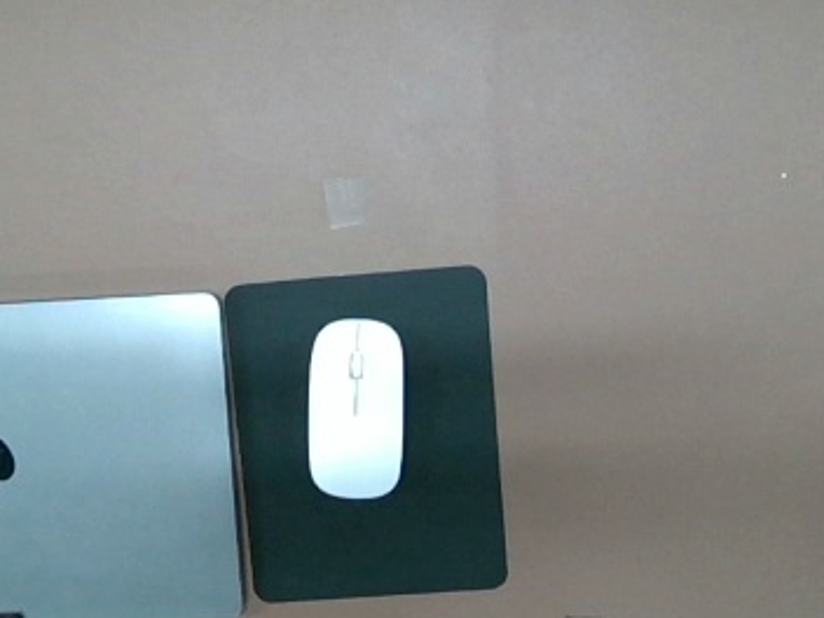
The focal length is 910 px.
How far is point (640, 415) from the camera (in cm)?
56.7
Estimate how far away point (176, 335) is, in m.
0.56
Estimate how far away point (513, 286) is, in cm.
56.3
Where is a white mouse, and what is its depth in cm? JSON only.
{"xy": [359, 354], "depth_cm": 56.6}
